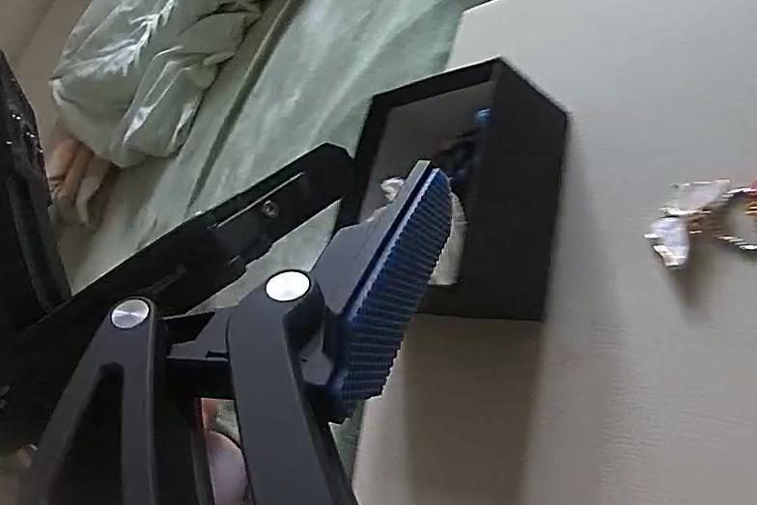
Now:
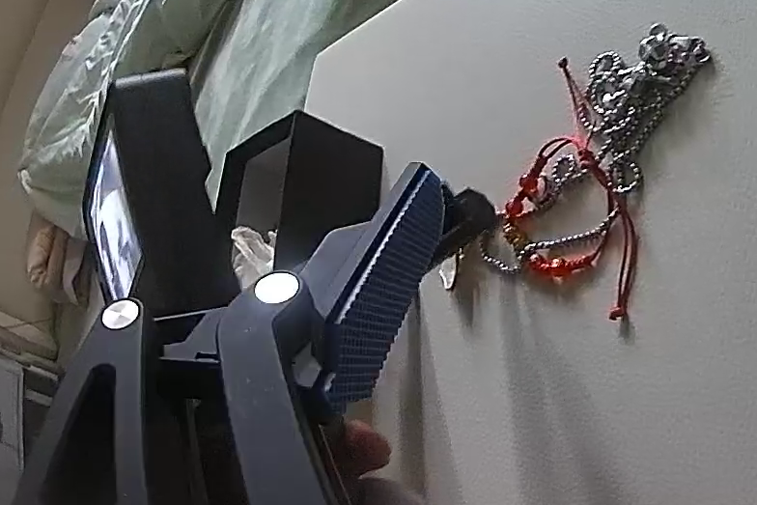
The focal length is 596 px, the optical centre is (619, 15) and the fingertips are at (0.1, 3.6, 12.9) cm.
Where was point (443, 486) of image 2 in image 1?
[597, 466]
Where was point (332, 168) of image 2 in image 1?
[526, 124]
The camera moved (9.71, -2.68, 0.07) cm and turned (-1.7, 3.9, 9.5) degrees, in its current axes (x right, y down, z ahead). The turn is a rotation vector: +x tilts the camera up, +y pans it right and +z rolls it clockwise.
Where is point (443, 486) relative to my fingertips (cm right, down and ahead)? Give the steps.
Match in image 1: (597, 466)
Lens distortion: too large to triangulate
Depth ≈ 18.4 cm
Right of the camera ≈ -7.4 cm
Down from the camera ≈ 19.9 cm
Offset = (right, down, depth) − fingertips = (-7.4, 19.9, 18.4) − (0.1, 3.6, 12.9) = (-7.5, 16.3, 5.5) cm
Would the fingertips close on that exact spot? no
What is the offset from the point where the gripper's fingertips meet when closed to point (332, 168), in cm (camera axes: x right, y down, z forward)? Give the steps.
Match in image 1: (526, 124)
Lens distortion: too large to triangulate
Depth ≈ 28.3 cm
Right of the camera ≈ -15.3 cm
Down from the camera ≈ 8.2 cm
Offset = (right, down, depth) − fingertips = (-15.3, 8.2, 28.3) − (0.1, 3.6, 12.9) = (-15.4, 4.6, 15.4) cm
Would the fingertips close on that exact spot? no
